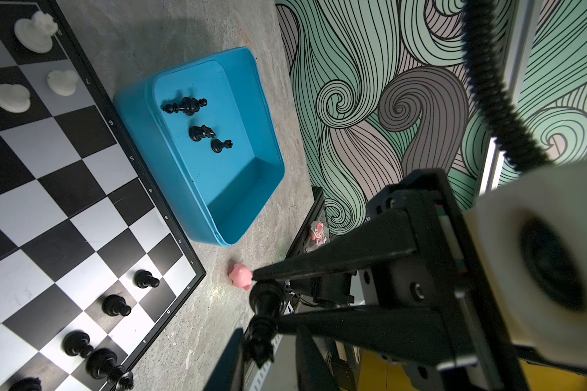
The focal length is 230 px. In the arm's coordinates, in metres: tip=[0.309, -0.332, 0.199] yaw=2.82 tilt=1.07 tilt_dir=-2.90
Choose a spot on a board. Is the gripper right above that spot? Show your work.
Board: at (63, 218)
Going straight down, the gripper lands at: (268, 337)
Gap right in the image ≈ -0.018 m
Gap up in the image ≈ 0.046 m
Image right, in the arm's axes = (cos(yaw), sin(yaw)) = (cos(2.82), sin(2.82)) = (-0.949, 0.316)
Image up, in the arm's axes = (-sin(yaw), cos(yaw)) = (-0.316, -0.949)
Move = gap right · image right + gap up · image up = -0.018 · (-0.949, 0.316) + 0.046 · (-0.316, -0.949) = (0.003, -0.049) m
New position = tip + move = (0.309, -0.332) + (0.003, -0.049) = (0.312, -0.381) m
Distance to move = √(0.003² + (-0.049)²) = 0.049 m
Lined up (within 0.02 m)? 0.049 ≥ 0.02, so no
